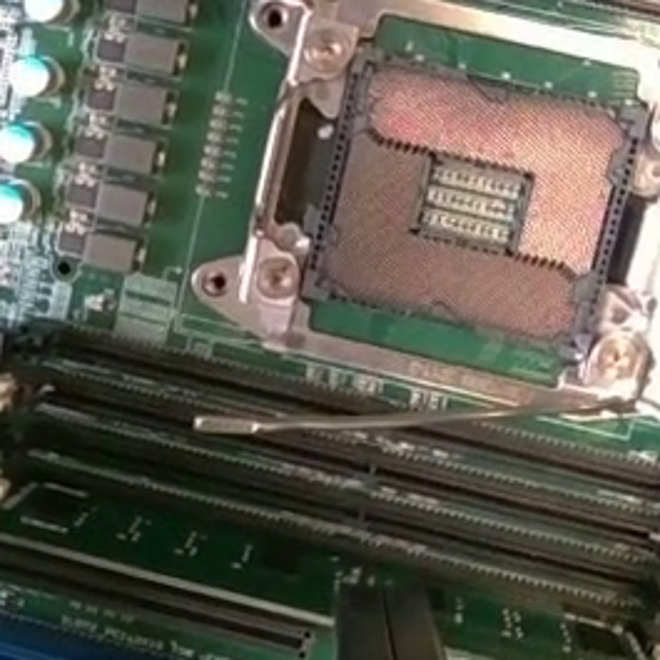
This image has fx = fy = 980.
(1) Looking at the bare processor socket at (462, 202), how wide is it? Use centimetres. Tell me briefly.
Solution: To fit around the bare processor socket at (462, 202), the fingers should spread 5.7 centimetres.
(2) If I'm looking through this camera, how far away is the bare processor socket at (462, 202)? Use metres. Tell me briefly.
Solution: The range from the camera to the bare processor socket at (462, 202) is 0.200 metres.
